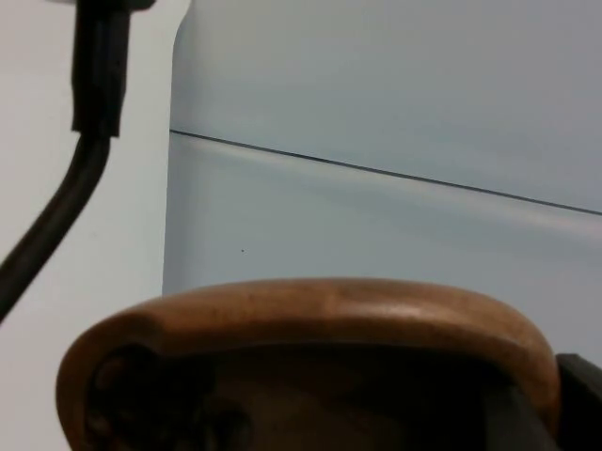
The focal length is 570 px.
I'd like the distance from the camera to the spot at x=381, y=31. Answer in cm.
I'd say 52.7 cm.

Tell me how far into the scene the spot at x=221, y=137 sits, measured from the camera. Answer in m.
The spot at x=221, y=137 sits about 0.586 m away.

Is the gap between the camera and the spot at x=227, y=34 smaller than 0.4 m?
No

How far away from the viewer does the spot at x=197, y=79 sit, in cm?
58.1 cm, roughly.

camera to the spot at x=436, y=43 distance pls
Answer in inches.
Its depth is about 20.9 in.

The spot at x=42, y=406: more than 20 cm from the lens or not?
Yes

